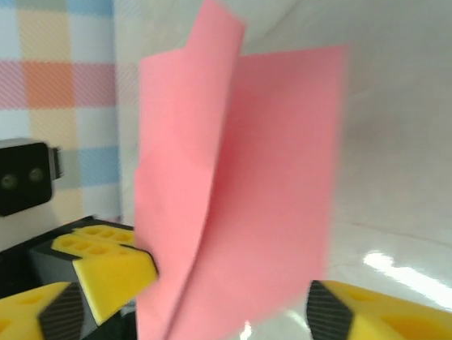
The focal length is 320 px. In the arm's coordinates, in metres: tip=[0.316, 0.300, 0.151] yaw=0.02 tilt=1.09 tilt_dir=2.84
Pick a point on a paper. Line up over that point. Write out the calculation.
Paper: at (235, 174)
Spot straight below the gripper: (440, 220)
Gap right in the image ≈ -0.035 m
Gap up in the image ≈ 0.029 m
Image right, in the arm's axes = (cos(yaw), sin(yaw)) = (cos(0.02), sin(0.02)) = (1.000, 0.020)
Image up, in the arm's axes = (-sin(yaw), cos(yaw)) = (-0.020, 1.000)
Move = gap right * image right + gap up * image up = -0.035 * (1.000, 0.020) + 0.029 * (-0.020, 1.000) = (-0.036, 0.028) m
Target = tip + move = (0.316, 0.300) + (-0.036, 0.028) = (0.280, 0.328) m
Distance to move = sqrt((-0.036)^2 + 0.028^2) = 0.046 m
Lined up before moving (within 0.02 m)? 0.046 >= 0.02, so no
